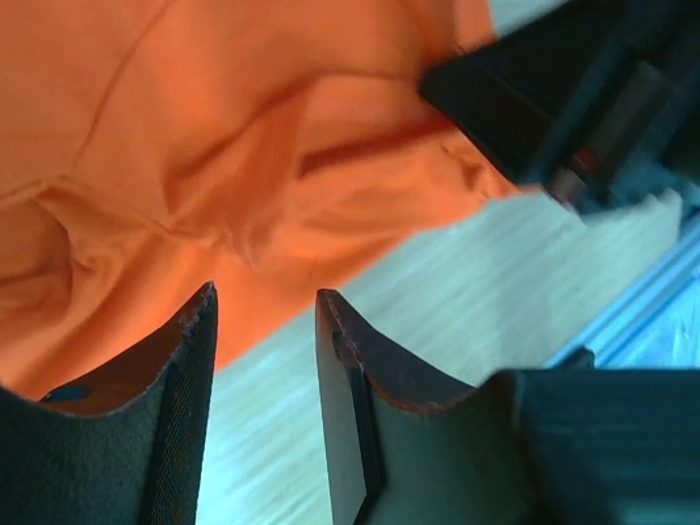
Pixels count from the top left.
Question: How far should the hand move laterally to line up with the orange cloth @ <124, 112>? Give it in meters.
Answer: left by 0.050

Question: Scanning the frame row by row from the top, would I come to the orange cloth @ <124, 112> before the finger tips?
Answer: yes

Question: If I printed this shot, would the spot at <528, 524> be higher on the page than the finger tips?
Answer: no

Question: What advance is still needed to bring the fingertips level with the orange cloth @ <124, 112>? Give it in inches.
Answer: 2.6

